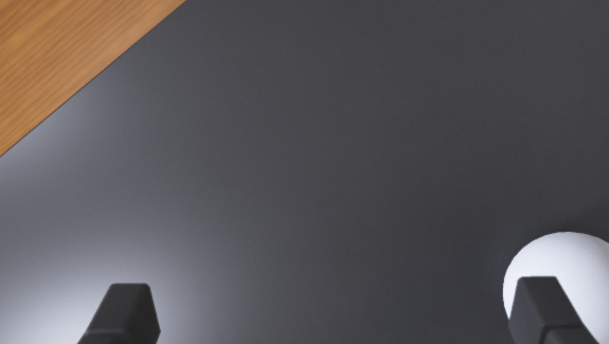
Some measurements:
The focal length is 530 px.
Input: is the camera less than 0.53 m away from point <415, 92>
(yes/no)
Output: yes
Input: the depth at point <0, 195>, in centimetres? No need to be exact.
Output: approximately 29 cm
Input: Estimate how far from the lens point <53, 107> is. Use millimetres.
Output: approximately 1106 mm
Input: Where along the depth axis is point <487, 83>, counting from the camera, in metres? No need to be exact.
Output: approximately 0.22 m
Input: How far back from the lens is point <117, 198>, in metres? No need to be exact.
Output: approximately 0.27 m
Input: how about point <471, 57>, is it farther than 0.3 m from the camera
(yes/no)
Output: no
